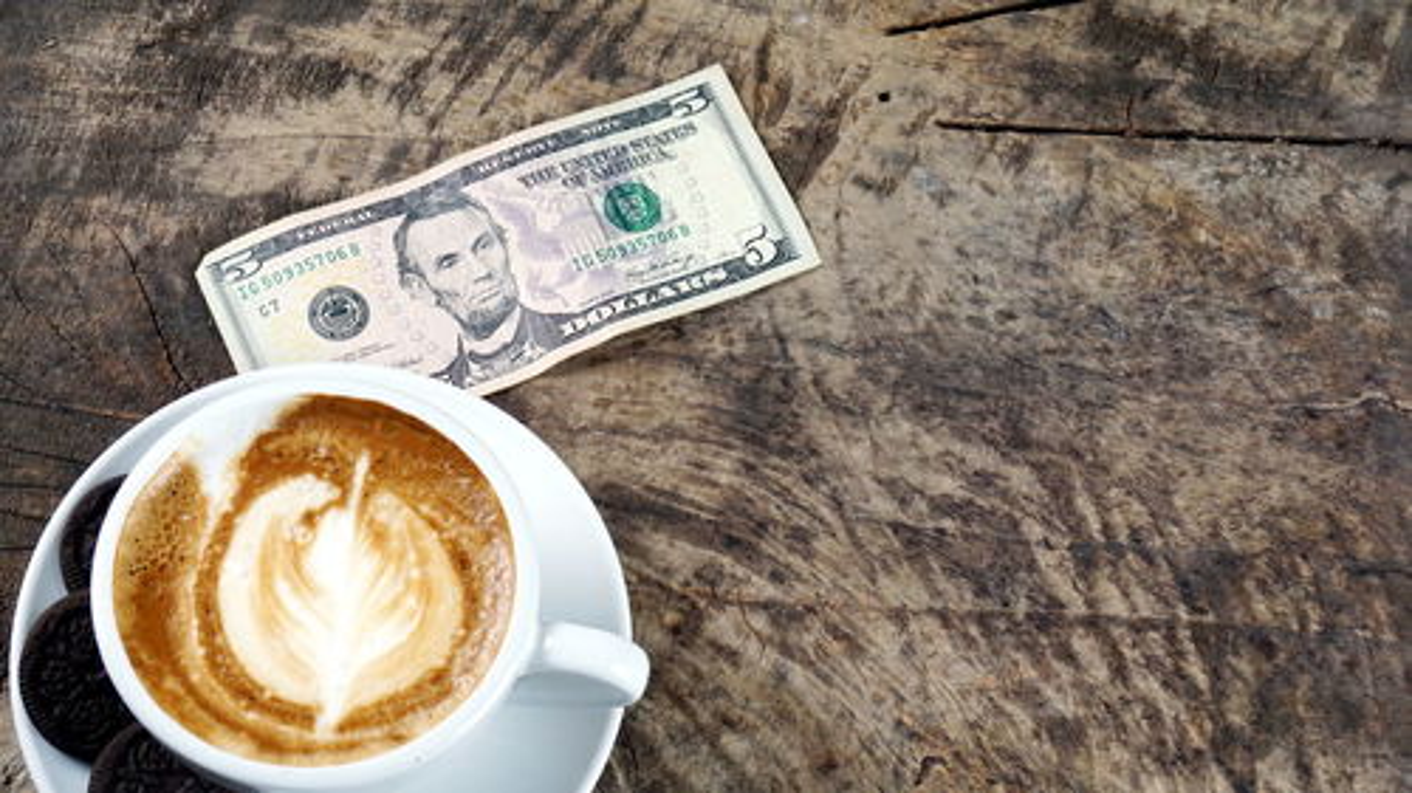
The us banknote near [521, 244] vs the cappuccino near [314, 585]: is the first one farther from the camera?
yes
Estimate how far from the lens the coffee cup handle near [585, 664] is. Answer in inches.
20.7
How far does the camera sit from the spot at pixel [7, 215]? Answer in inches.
25.3
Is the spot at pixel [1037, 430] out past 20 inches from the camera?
yes
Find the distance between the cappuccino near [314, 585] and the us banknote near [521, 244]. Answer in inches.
6.7
